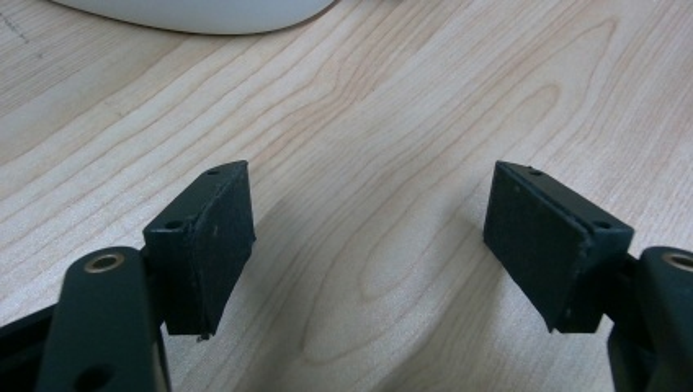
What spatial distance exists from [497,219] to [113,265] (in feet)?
0.27

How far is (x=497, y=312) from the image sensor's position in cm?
9.5

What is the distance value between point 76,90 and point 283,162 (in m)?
0.08

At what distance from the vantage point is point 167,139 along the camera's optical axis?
0.12 meters

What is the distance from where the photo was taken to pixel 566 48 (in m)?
0.14

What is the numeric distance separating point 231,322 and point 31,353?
4.3 cm

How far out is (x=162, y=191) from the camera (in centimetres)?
11.0

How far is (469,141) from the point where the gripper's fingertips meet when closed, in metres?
0.04

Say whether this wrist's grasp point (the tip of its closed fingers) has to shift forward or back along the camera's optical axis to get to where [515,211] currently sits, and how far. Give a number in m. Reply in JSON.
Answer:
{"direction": "back", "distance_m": 0.032}

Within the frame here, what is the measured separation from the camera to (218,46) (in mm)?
137

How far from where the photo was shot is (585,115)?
12.4 centimetres

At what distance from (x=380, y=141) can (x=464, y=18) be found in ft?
0.23

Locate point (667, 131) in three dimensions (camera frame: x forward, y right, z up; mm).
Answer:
(121, 111, 22)

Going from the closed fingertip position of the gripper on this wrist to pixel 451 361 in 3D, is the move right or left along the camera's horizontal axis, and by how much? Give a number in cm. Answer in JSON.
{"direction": "right", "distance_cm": 1.7}

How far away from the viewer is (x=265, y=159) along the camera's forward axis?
4.55 inches

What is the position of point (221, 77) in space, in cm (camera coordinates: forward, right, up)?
(13.0, -4.6, 4.4)

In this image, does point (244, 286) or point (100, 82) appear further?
point (100, 82)

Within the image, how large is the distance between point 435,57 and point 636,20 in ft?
0.29

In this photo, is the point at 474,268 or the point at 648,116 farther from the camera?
the point at 648,116

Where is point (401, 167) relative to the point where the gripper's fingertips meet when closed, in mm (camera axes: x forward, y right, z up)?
(3, 8, 11)

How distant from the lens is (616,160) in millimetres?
116

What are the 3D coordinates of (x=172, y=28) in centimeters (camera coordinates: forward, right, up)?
(13.6, -6.8, 6.5)

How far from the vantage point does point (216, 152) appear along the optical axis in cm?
11.7

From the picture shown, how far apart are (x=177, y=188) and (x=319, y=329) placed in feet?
0.20

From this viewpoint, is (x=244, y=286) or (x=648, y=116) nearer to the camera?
(x=244, y=286)
